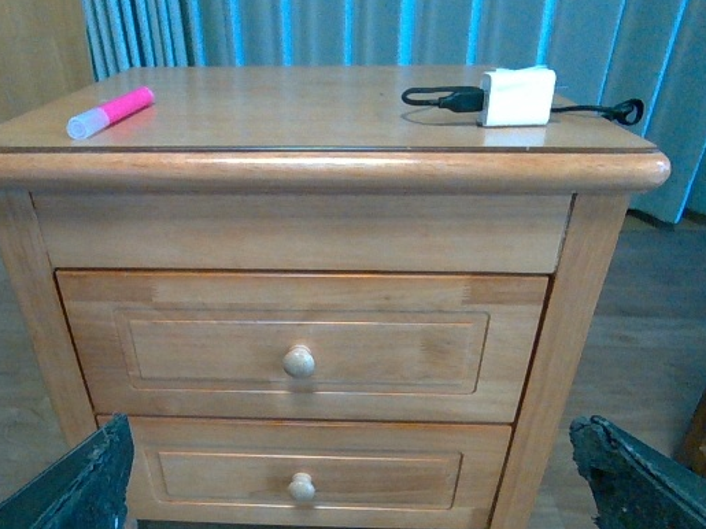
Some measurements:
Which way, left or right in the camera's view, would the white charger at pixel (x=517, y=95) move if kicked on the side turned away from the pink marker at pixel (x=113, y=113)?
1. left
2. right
1. left
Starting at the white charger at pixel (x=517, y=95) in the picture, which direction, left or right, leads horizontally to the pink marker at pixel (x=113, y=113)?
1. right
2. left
2. left
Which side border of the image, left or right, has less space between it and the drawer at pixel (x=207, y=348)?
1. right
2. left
2. left
